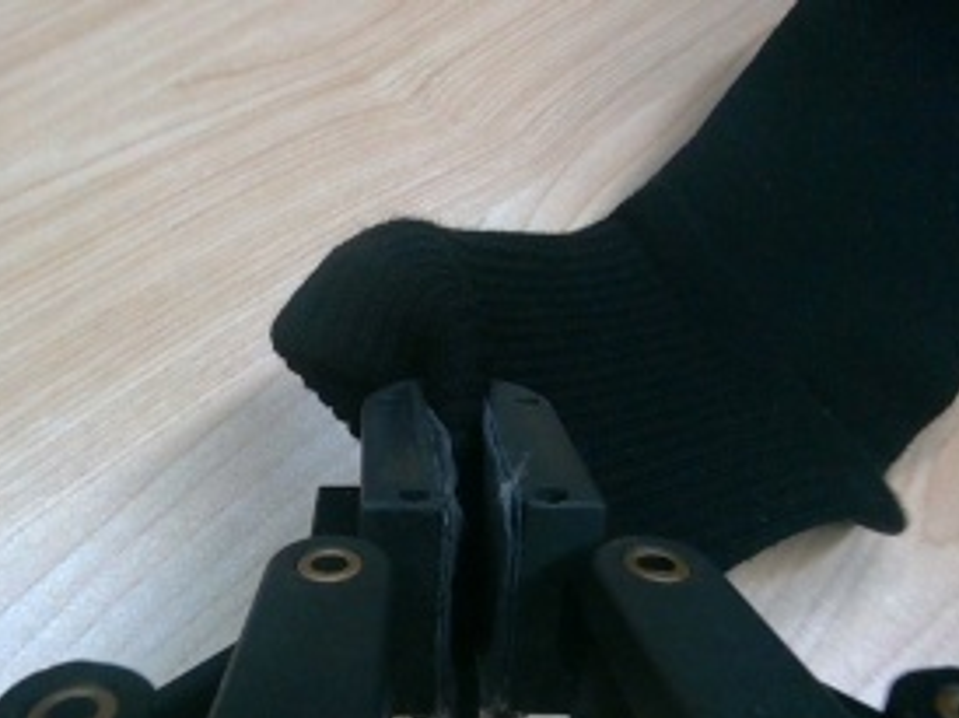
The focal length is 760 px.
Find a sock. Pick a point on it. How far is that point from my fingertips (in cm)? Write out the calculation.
Where the fingertips would meet: at (443, 471), depth: about 11.4 cm
Sock: at (747, 330), depth: about 18.3 cm
Ahead = object depth - fingertip depth = 18.3 - 11.4 = 6.9 cm
Right of the fingertips: about 7.9 cm
Down from the fingertips: about -2.9 cm
Distance = sqrt(ahead^2 + right^2 + down^2) = sqrt(6.9^2 + 7.9^2 + (-2.9)^2) = 10.9 cm
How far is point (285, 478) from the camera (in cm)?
16.7
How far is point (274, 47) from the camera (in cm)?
23.7
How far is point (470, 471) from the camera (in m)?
0.095
